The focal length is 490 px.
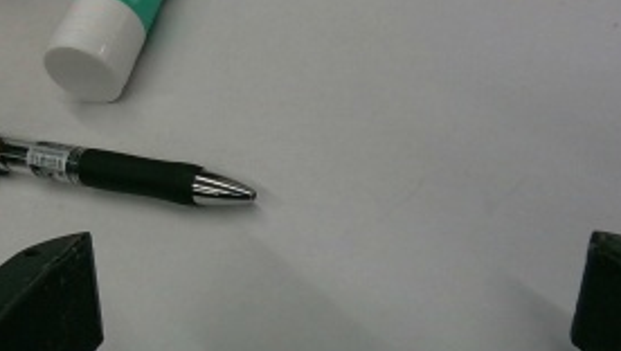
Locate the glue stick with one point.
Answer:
(115, 14)

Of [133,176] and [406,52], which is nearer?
[133,176]

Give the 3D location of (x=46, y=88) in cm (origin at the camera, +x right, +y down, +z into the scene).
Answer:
(-9.8, -3.2, 17.9)

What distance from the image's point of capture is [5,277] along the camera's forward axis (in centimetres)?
6.8

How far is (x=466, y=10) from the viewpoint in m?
0.168

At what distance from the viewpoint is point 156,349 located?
4.58 inches

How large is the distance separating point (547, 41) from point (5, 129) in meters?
0.183

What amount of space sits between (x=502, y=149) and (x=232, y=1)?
115 mm

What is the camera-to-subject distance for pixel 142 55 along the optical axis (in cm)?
18.1

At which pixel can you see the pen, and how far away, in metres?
[66, 165], 0.143 metres

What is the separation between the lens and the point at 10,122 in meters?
0.172

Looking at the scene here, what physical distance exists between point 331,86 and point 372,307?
73 mm

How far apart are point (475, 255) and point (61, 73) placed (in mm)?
139

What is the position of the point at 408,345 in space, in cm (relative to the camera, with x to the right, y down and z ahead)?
(2.2, 3.9, 10.9)

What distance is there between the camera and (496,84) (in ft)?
0.488

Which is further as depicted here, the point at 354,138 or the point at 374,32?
the point at 374,32

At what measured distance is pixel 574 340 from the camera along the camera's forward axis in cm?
9.7

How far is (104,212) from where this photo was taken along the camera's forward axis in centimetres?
14.3

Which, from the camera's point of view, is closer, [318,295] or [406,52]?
[318,295]
